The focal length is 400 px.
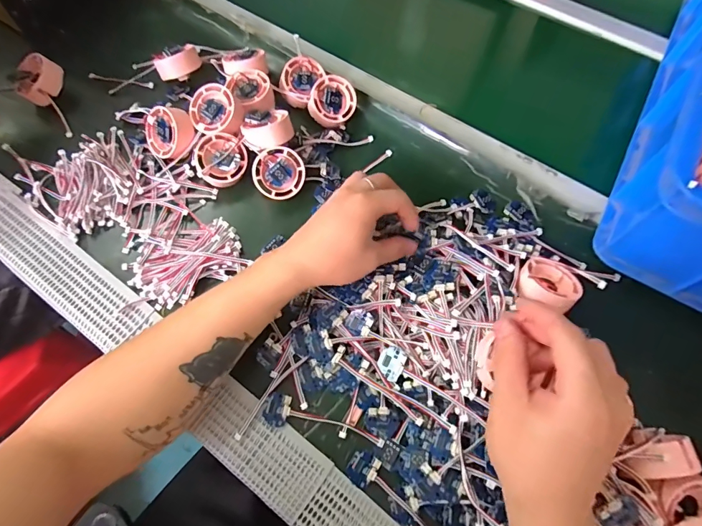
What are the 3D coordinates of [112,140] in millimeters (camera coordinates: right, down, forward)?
(-283, -145, 460)

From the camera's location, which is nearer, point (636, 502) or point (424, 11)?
point (636, 502)

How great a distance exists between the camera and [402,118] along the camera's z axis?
1.610 ft

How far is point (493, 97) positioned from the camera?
79.5cm

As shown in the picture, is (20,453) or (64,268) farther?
(64,268)

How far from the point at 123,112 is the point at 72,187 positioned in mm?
115

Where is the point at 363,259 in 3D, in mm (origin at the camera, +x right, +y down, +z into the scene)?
(11, -3, 341)

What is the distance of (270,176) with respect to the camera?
1.377 ft

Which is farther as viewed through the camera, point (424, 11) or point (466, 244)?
point (424, 11)

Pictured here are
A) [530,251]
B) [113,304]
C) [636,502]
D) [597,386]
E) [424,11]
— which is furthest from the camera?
[424,11]

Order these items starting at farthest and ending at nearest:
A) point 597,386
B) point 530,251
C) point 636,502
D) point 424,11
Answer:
point 424,11, point 530,251, point 636,502, point 597,386

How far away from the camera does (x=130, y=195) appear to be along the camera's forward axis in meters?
0.424

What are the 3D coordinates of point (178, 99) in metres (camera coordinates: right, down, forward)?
(-0.220, -0.208, 0.498)

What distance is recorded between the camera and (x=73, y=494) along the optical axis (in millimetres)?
266

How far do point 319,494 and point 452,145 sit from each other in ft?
1.270

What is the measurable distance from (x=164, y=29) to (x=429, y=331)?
0.628 meters

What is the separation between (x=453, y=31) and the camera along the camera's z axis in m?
0.758

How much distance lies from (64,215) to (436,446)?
1.412ft

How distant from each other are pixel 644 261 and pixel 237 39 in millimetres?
554

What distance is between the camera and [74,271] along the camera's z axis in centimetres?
39.3

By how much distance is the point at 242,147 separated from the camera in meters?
0.432

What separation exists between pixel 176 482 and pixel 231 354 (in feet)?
1.011

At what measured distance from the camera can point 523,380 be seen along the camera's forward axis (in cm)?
26.2
